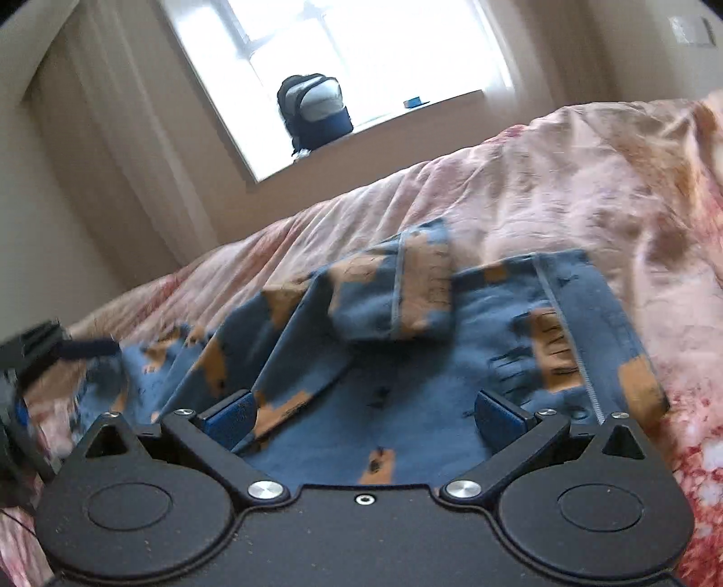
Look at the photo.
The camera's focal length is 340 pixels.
Question: How far is the spot at [125, 195] from me, looking through this camera?
[A] 1.602 m [B] 14.465 m [C] 6.946 m [D] 3.336 m
Answer: [A]

Question: Give an estimate of the distance between the spot at [329, 28] and the spot at [221, 390].
[A] 1.431 m [B] 3.902 m [C] 0.867 m [D] 2.363 m
Answer: [D]

Question: Give the range difference of the spot at [464, 31] relative to the spot at [161, 488].
[A] 0.979 m [B] 0.533 m
Answer: [A]

Question: Now find how far the spot at [161, 488] is from the spot at [645, 412].
[A] 0.079 m [B] 0.146 m
Answer: [B]

Question: Say which is more distant from the camera: the spot at [221, 390] or the spot at [341, 42].
[A] the spot at [221, 390] [B] the spot at [341, 42]
Answer: [B]

Question: How far is the spot at [329, 28] from where the picture was taken?
[A] 1.112 m [B] 1.621 m [C] 0.763 m [D] 2.362 m
Answer: [B]

Question: How far into the scene is the spot at [645, 412], counting from the camera?
[A] 0.088 m [B] 0.042 m
Answer: [A]

Question: Estimate the true distance between the spot at [464, 31] and the spot at [125, 195].
[A] 2.052 m [B] 4.969 m [C] 1.319 m [D] 3.193 m
Answer: [A]

